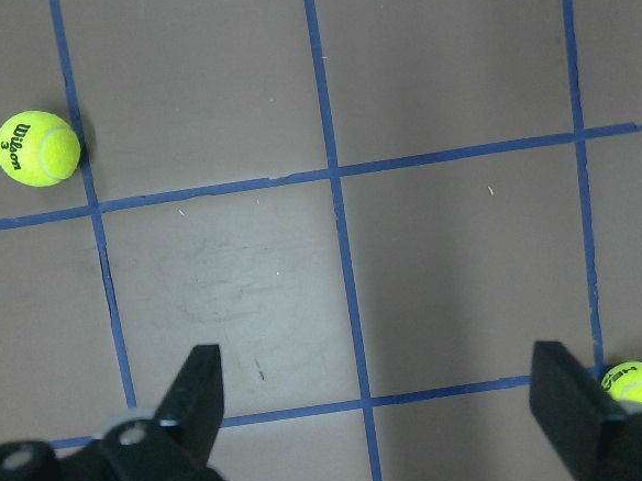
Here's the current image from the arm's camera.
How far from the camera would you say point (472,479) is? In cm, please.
53.2
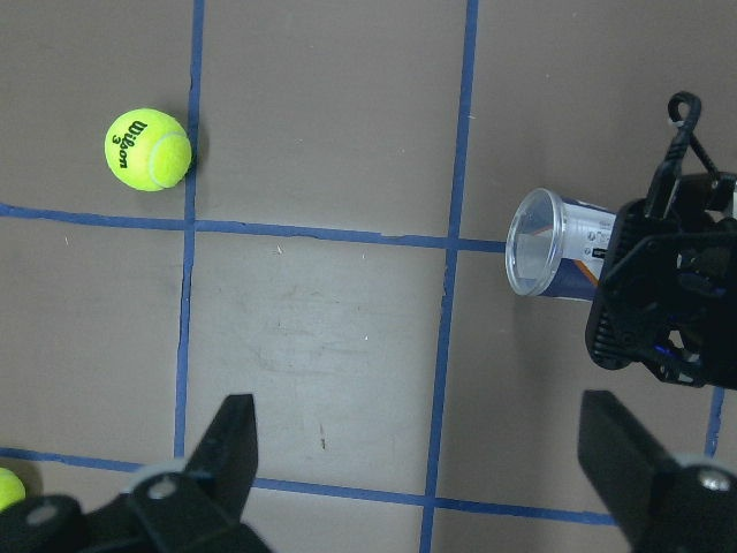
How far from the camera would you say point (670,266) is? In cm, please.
26.4
